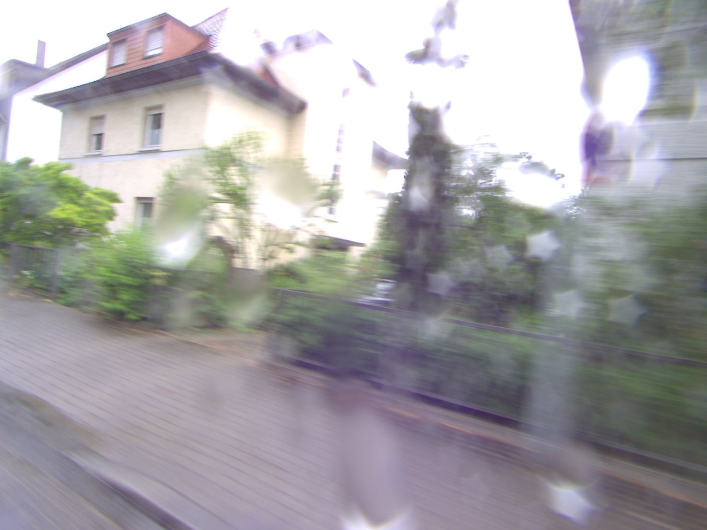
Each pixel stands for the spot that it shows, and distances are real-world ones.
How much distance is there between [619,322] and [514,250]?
6.23m

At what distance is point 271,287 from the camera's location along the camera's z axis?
439 inches

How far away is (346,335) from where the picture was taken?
16.5ft

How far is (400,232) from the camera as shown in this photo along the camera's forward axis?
18.5ft

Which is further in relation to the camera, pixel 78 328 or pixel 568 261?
pixel 78 328

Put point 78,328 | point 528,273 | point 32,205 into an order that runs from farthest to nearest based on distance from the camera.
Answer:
point 528,273
point 32,205
point 78,328

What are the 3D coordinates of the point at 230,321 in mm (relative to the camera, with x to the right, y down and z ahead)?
(-2508, 1136, 9142)

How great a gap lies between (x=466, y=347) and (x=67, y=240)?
34.8 ft

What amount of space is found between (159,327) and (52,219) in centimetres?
483

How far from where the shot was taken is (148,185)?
14587 mm

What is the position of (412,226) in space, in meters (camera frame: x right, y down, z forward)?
(0.77, -0.48, 5.64)

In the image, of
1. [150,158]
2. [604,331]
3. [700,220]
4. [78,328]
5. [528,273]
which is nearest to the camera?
[700,220]

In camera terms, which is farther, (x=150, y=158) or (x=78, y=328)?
(x=150, y=158)

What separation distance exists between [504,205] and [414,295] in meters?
4.14

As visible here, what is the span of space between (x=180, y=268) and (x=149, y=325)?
3.52 feet

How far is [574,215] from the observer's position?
3468mm

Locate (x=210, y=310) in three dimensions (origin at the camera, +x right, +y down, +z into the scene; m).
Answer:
(-2.62, 0.81, 8.22)

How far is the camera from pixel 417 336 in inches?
185

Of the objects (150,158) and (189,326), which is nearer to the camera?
(189,326)

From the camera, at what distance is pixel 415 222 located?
18.5 ft

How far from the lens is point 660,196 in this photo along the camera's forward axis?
6526mm

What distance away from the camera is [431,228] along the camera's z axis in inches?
217

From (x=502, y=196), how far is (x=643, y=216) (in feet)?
10.4
